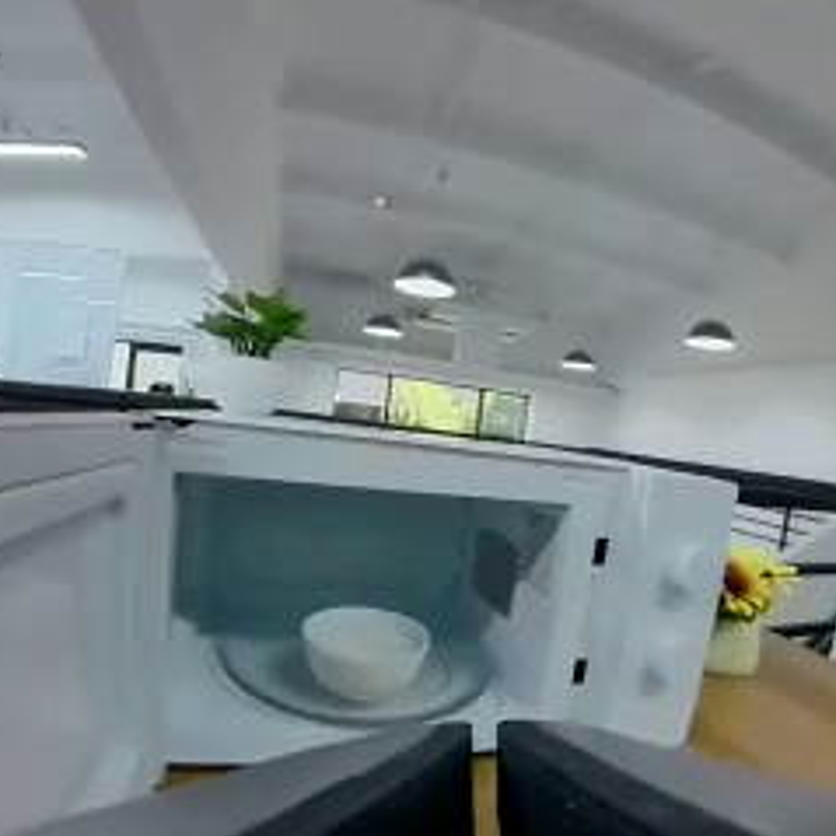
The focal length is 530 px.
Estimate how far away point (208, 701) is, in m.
0.353
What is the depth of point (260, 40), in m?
2.380
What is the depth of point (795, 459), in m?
5.305
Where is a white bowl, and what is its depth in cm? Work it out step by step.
Location: (365, 655)
Edge pixels: (306, 654), (424, 654)
Apparent size = 424 - 306 = 118 px
Physical size ≈ 8.8 cm
Depth = focal length × physical size / apparent size = 530 × 8.8 / 118 = 39.5 cm
